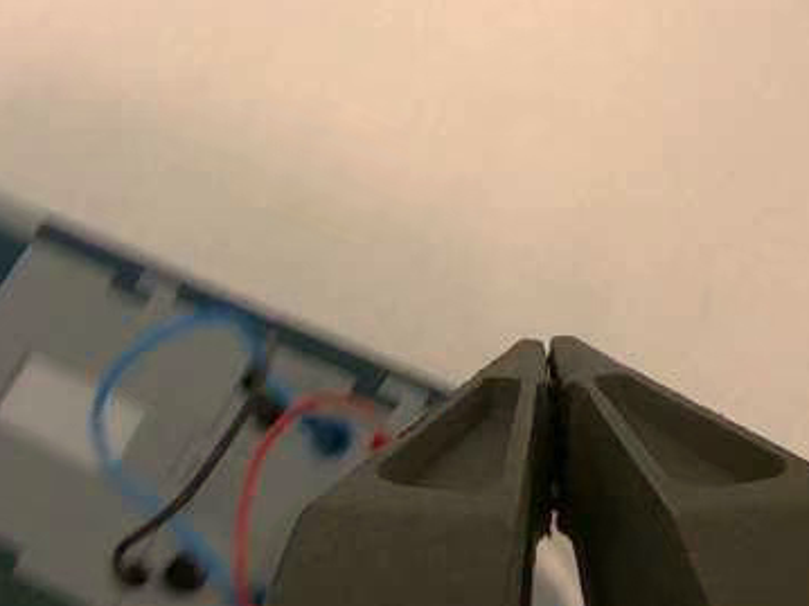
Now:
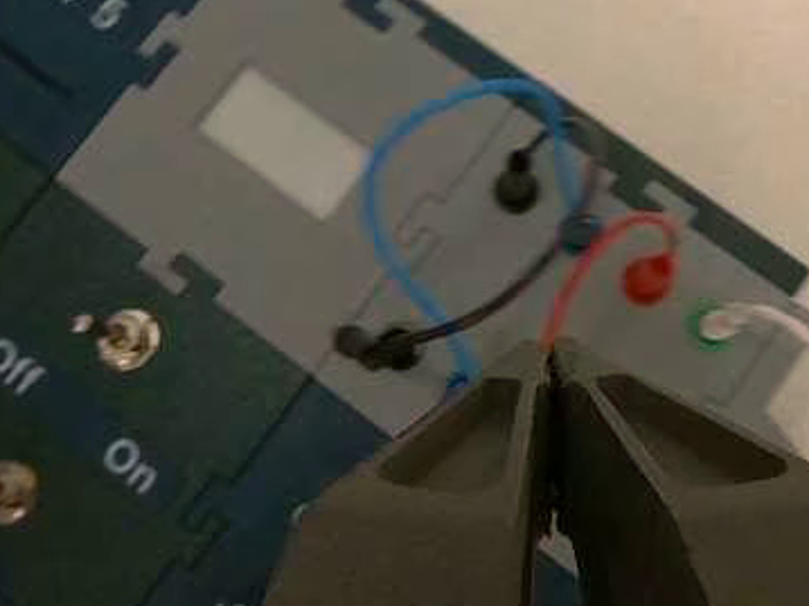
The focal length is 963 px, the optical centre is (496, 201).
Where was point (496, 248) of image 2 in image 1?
[262, 464]
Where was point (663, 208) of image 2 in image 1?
[400, 398]
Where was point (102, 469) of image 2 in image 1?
out of view
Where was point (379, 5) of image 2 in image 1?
[140, 280]
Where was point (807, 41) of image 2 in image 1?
[543, 238]
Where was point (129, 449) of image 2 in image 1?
out of view
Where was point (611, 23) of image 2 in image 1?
[375, 258]
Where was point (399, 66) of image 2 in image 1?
[162, 327]
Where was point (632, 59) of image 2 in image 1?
[398, 284]
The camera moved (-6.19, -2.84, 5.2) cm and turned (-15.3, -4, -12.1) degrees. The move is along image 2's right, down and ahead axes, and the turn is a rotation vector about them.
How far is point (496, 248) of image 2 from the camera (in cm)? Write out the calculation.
In image 1: (262, 464)
Lens distortion: small
Corrected for the turn = (262, 464) rotated by (15.3, 4, 12.1) degrees = (317, 155)
Disparity in x = 317 - 496 = -179 px
Pixels from centre = 317 - 496 = -179 px
Depth = (focal length * move right - pixels from centre * move ahead) / disparity = (963 * (-6.19) - (-179) * 5.2) / (-179) = (-5960.97 - (-930.8)) / (-179) = -5030.17 / (-179) = 28.1 cm
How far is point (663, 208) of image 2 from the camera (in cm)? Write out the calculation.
In image 1: (400, 398)
Lens distortion: small
Corrected for the turn = (400, 398) rotated by (15.3, 4, 12.1) degrees = (457, 123)
Disparity in x = 457 - 663 = -206 px
Pixels from centre = 457 - 496 = -39 px
Depth = (focal length * move right - pixels from centre * move ahead) / disparity = (963 * (-6.19) - (-39) * 5.2) / (-206) = (-5960.97 - (-202.8)) / (-206) = -5758.17 / (-206) = 28.0 cm
